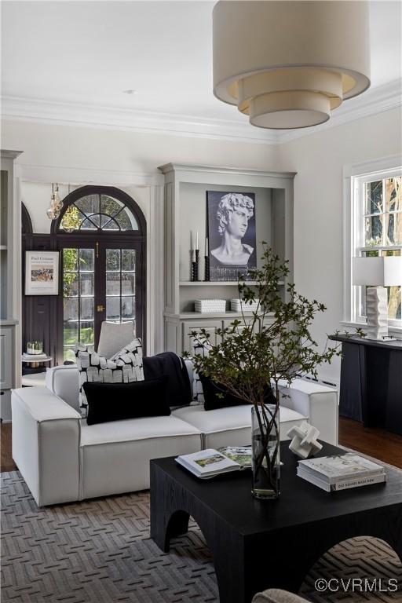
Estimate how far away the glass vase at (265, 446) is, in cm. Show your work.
Edges: (265, 404), (266, 499)
Physical size ≈ 37.4 cm
Apparent size = √((266 - 265)² + (499 - 404)²) = 95 px
Focal length ≈ 630 px
Distance from the camera = focal length · physical size / apparent size = 630 · 37.4 / 95 = 248.0 cm
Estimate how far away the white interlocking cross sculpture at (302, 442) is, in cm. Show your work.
Edges: (292, 426), (309, 457)
Physical size ≈ 16.5 cm
Apparent size = √((309 - 292)² + (457 - 426)²) = 35 px
Distance from the camera = focal length · physical size / apparent size = 630 · 16.5 / 35 = 297.0 cm
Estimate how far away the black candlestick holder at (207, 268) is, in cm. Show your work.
Edges: (207, 255), (207, 281)
Physical size ≈ 26.8 cm
Apparent size = 281 - 255 = 26 px
Distance from the camera = focal length · physical size / apparent size = 630 · 26.8 / 26 = 649.4 cm
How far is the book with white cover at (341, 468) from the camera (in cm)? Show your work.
Edges: (299, 477), (381, 465)
Physical size ≈ 35.1 cm
Apparent size = √((381 - 299)² + (477 - 465)²) = 83 px
Distance from the camera = focal length · physical size / apparent size = 630 · 35.1 / 83 = 266.4 cm
